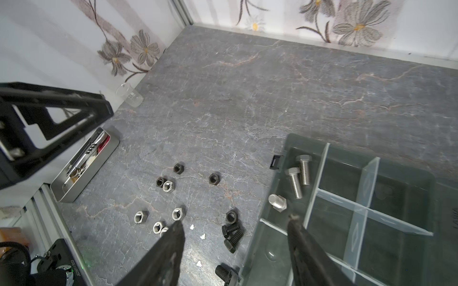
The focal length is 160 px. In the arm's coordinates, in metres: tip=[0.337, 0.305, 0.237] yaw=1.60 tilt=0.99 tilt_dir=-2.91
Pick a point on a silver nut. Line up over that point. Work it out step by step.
Silver nut: pixel (177, 213)
Going straight down, the gripper lands at: (270, 232)
Error right in the picture ≈ -0.188 m
Error up in the picture ≈ 0.031 m
Picture right, in the arm's axes = (cos(yaw), sin(yaw)) = (cos(1.60), sin(1.60)) = (-0.029, 1.000)
Picture up, in the arm's axes = (-sin(yaw), cos(yaw)) = (-1.000, -0.029)
Move = error right × picture right + error up × picture up = -0.188 × (-0.029, 1.000) + 0.031 × (-1.000, -0.029) = (-0.026, -0.189) m
Target = tip + move = (0.337, 0.305) + (-0.026, -0.189) = (0.311, 0.116) m
Distance to move = √((-0.026)² + (-0.189)²) = 0.191 m
Lined up before moving (within 0.02 m)? 0.191 ≥ 0.02, so no
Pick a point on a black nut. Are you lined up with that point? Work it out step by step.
Black nut: pixel (213, 179)
Going straight down, the gripper lands at: (270, 232)
Error right in the picture ≈ -0.107 m
Error up in the picture ≈ 0.092 m
Picture right, in the arm's axes = (cos(yaw), sin(yaw)) = (cos(1.60), sin(1.60)) = (-0.029, 1.000)
Picture up, in the arm's axes = (-sin(yaw), cos(yaw)) = (-1.000, -0.029)
Move = error right × picture right + error up × picture up = -0.107 × (-0.029, 1.000) + 0.092 × (-1.000, -0.029) = (-0.089, -0.110) m
Target = tip + move = (0.337, 0.305) + (-0.089, -0.110) = (0.248, 0.195) m
Distance to move = √((-0.089)² + (-0.110)²) = 0.141 m
Lined up (within 0.02 m)? 0.141 ≥ 0.02, so no
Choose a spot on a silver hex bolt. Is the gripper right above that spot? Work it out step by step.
Silver hex bolt: pixel (293, 171)
Going straight down, the gripper lands at: (270, 232)
Error right in the picture ≈ 0.052 m
Error up in the picture ≈ 0.088 m
Picture right, in the arm's axes = (cos(yaw), sin(yaw)) = (cos(1.60), sin(1.60)) = (-0.029, 1.000)
Picture up, in the arm's axes = (-sin(yaw), cos(yaw)) = (-1.000, -0.029)
Move = error right × picture right + error up × picture up = 0.052 × (-0.029, 1.000) + 0.088 × (-1.000, -0.029) = (-0.090, 0.049) m
Target = tip + move = (0.337, 0.305) + (-0.090, 0.049) = (0.247, 0.354) m
Distance to move = √((-0.090)² + 0.049²) = 0.102 m
Lined up (within 0.02 m)? 0.102 ≥ 0.02, so no
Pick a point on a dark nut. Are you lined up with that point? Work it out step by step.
Dark nut: pixel (159, 183)
Going straight down, the gripper lands at: (270, 232)
Error right in the picture ≈ -0.242 m
Error up in the picture ≈ 0.093 m
Picture right, in the arm's axes = (cos(yaw), sin(yaw)) = (cos(1.60), sin(1.60)) = (-0.029, 1.000)
Picture up, in the arm's axes = (-sin(yaw), cos(yaw)) = (-1.000, -0.029)
Move = error right × picture right + error up × picture up = -0.242 × (-0.029, 1.000) + 0.093 × (-1.000, -0.029) = (-0.086, -0.245) m
Target = tip + move = (0.337, 0.305) + (-0.086, -0.245) = (0.251, 0.060) m
Distance to move = √((-0.086)² + (-0.245)²) = 0.260 m
Lined up (within 0.02 m)? 0.260 ≥ 0.02, so no
